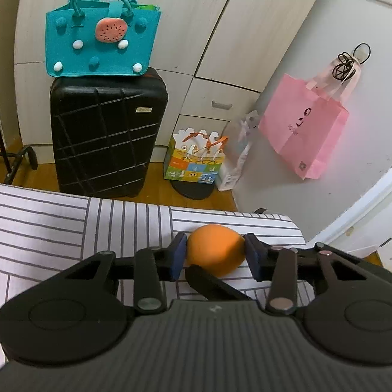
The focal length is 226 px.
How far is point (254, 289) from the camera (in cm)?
17.4
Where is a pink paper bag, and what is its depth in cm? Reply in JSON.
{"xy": [305, 127], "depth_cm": 67.4}
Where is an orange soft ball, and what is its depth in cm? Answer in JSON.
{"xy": [215, 253], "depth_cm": 14.1}
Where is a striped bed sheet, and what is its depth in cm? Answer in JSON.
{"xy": [46, 223], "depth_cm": 13.5}
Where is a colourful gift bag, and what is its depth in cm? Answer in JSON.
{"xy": [195, 159], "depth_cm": 100.2}
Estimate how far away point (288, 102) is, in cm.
72.9
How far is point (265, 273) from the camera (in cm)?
10.4
